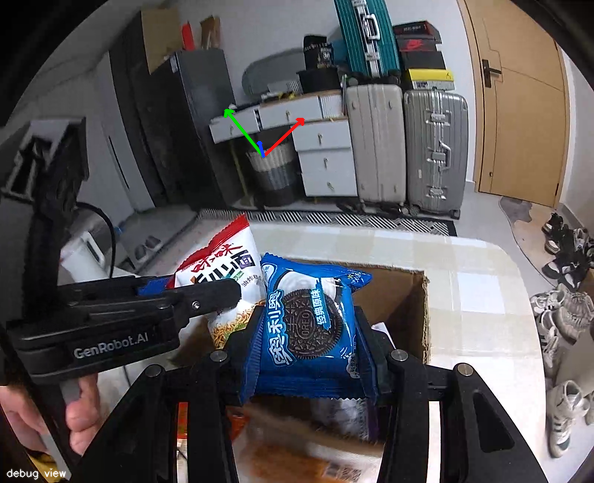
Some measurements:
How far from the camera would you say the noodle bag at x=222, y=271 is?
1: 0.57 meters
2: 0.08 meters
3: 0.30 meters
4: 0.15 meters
4: 0.15 meters
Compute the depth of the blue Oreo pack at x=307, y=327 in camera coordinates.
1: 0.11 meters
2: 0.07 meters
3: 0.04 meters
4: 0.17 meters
1: 0.11 meters
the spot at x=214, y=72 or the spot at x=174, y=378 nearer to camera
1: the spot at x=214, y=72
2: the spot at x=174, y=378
2: the spot at x=174, y=378
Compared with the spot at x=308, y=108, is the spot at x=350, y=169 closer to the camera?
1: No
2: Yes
1: No
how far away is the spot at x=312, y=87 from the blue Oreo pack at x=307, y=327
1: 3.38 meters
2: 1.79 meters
2: 1.79 meters
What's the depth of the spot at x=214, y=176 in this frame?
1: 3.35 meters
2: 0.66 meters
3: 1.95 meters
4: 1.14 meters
3: 1.95 meters
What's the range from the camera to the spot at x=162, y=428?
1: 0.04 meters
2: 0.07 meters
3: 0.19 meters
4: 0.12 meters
1: 0.04 meters
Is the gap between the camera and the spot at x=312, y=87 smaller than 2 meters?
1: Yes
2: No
1: Yes
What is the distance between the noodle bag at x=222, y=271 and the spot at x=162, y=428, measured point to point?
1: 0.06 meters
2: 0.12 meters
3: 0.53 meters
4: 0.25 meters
2: 0.12 meters
